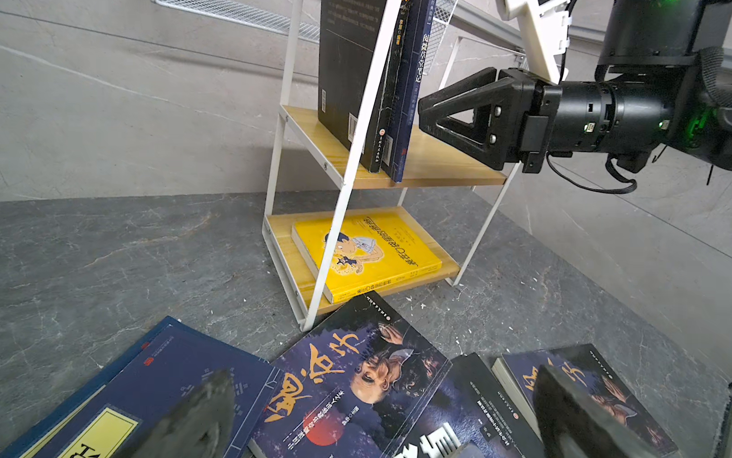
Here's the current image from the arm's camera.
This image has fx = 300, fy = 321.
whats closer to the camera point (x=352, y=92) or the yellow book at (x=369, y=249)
point (x=352, y=92)

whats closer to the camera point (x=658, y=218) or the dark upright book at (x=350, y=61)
dark upright book at (x=350, y=61)

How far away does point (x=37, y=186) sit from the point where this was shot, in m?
0.465

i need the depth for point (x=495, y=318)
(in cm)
51.1

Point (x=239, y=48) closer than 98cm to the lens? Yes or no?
yes

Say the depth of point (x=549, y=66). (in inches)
8.2

